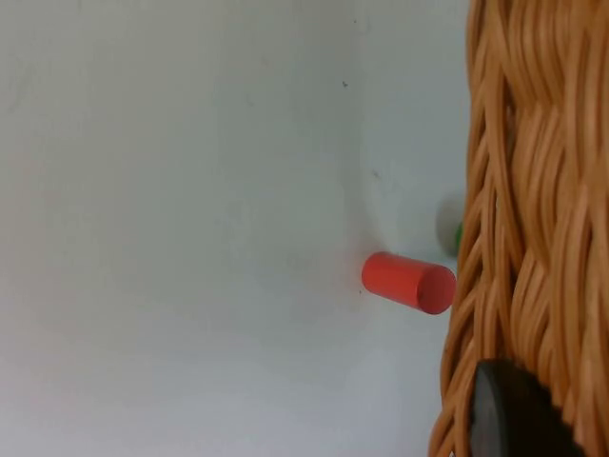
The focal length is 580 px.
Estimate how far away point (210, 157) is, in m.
0.340
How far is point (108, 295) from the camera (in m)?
0.322
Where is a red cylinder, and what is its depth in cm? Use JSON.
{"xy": [409, 282], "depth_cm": 34.6}
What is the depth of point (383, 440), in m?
0.411
